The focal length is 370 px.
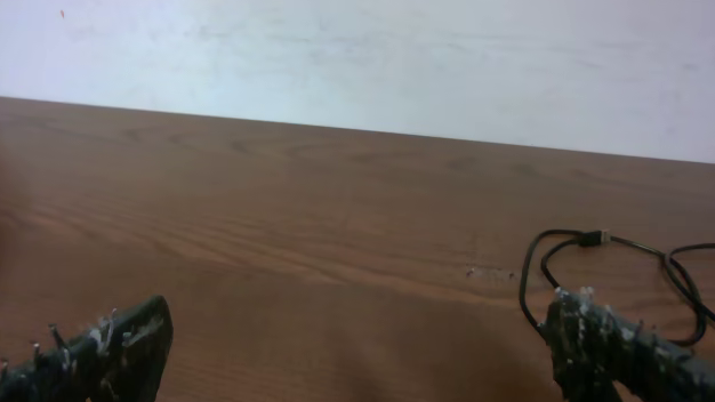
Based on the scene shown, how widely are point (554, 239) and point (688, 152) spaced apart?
0.318 metres

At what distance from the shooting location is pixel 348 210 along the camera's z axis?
16.52 inches

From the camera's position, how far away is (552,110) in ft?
1.740

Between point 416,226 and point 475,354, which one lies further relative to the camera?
point 416,226

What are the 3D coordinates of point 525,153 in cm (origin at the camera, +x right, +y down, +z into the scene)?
(24.5, -6.9, 54.0)

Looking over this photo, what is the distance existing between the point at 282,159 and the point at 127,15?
0.379 metres

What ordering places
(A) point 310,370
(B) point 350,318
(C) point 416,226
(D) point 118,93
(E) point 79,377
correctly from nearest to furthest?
(E) point 79,377
(A) point 310,370
(B) point 350,318
(C) point 416,226
(D) point 118,93

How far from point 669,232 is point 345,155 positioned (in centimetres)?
38.6

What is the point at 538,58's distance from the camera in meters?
0.500

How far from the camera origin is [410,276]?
0.335m

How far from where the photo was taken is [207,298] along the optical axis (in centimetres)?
31.1

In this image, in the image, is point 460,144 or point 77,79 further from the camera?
point 77,79

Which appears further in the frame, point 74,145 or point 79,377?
point 74,145

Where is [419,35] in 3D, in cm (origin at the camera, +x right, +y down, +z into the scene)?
(8.7, -23.2, 51.8)

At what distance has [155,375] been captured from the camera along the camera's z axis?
0.086 m

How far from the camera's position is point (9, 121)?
0.644 metres

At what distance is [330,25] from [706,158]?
56.3 centimetres

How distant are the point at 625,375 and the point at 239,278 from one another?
308 mm

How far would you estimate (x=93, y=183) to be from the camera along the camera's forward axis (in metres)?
0.468

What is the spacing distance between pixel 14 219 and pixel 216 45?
0.365 metres

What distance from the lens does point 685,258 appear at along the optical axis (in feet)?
1.169

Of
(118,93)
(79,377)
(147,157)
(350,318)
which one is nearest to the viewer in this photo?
(79,377)

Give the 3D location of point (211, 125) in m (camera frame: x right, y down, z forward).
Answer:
(-0.249, -0.130, 0.629)
